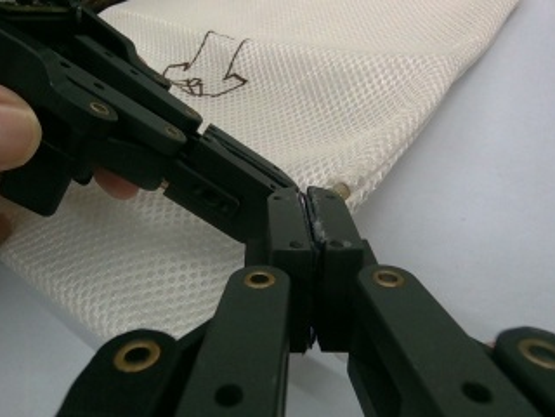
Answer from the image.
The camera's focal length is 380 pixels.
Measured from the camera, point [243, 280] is 0.073 meters away.
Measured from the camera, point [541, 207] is 0.159 meters away.
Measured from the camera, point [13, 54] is 0.097 meters away.
